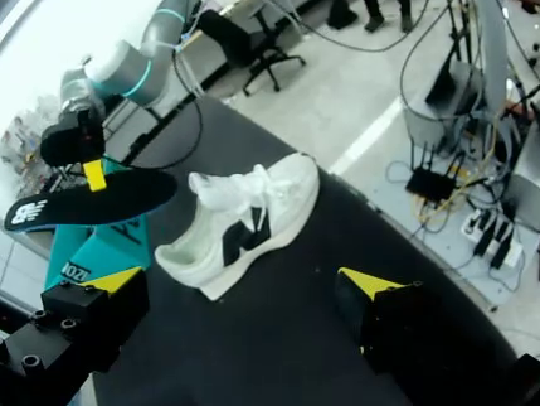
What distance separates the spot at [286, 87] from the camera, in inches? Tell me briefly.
The z-distance from the camera to the spot at [286, 87] is 86.7 in.
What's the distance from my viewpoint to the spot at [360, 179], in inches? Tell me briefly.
Seen from the camera, the spot at [360, 179] lies at a depth of 52.0 in.
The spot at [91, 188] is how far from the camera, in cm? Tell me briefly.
From where the picture was taken, the spot at [91, 188] is about 29.0 cm away.
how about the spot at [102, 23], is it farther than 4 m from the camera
no
